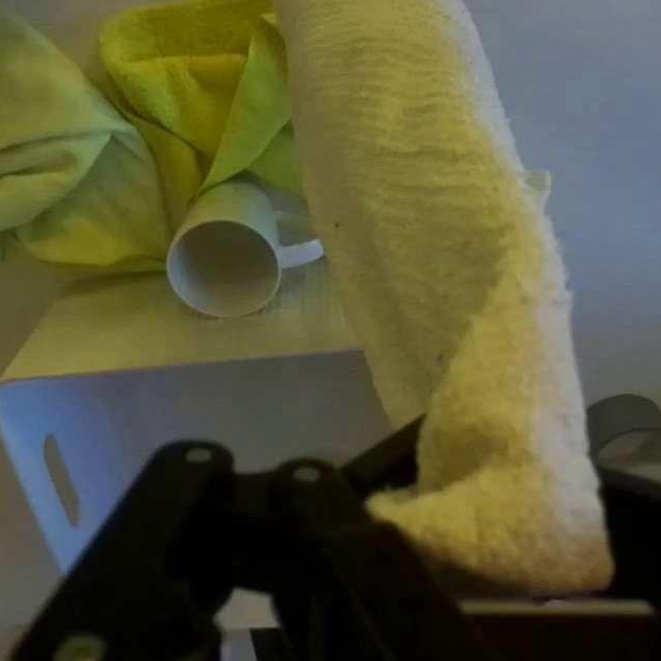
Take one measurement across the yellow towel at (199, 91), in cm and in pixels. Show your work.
True span ≈ 13.1 cm
Opposite edges: (183, 1), (216, 184)
Span in the image = √((216 - 183)² + (184 - 1)²) = 186 px
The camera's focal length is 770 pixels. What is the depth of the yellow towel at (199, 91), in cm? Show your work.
Distance from the camera = focal length · true span / span in the image = 770 · 13.1 / 186 = 54.2 cm
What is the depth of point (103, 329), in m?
0.582
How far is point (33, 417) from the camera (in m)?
0.613
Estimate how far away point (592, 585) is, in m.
0.103
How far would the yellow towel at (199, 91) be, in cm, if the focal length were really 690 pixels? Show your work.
Distance from the camera = focal length · true span / span in the image = 690 · 13.1 / 186 = 48.6 cm
